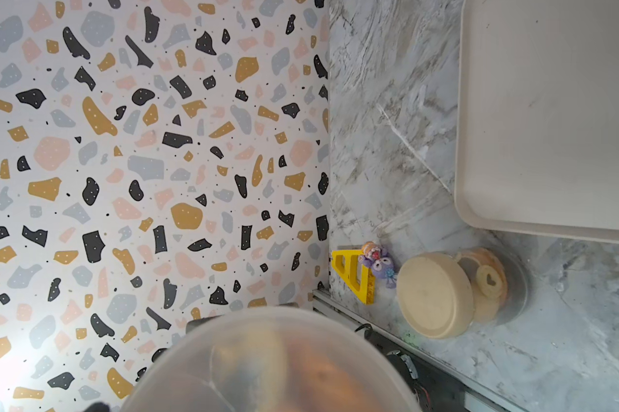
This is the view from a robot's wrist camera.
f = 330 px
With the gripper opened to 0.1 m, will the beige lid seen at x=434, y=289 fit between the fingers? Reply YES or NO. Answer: YES.
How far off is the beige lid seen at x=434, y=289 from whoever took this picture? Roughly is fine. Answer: ~33 cm.
